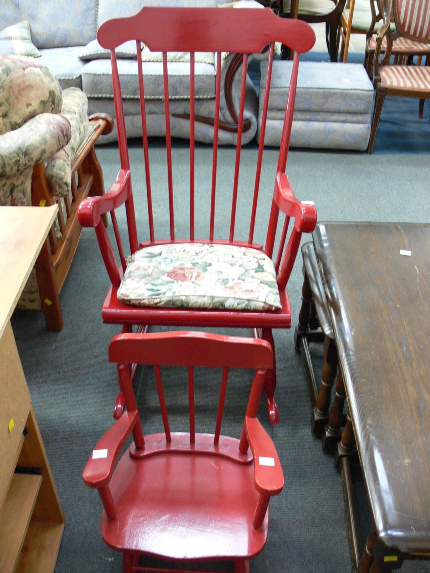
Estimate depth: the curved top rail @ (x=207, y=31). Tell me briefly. Seen from the camera, the curved top rail @ (x=207, y=31) lies at a depth of 194.0 cm.
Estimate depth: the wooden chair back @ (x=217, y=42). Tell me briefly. Seen from the camera, the wooden chair back @ (x=217, y=42) lies at a depth of 195.3 cm.
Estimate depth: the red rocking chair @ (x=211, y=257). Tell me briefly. Seen from the camera, the red rocking chair @ (x=211, y=257) lies at a depth of 200.0 cm.
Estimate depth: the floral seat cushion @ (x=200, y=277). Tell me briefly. Seen from the camera, the floral seat cushion @ (x=200, y=277) lies at a depth of 191.6 cm.
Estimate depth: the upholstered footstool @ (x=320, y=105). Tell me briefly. Seen from the camera, the upholstered footstool @ (x=320, y=105) lies at a depth of 331.0 cm.
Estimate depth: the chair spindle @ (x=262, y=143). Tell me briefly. Seen from the camera, the chair spindle @ (x=262, y=143) lies at a depth of 202.7 cm.
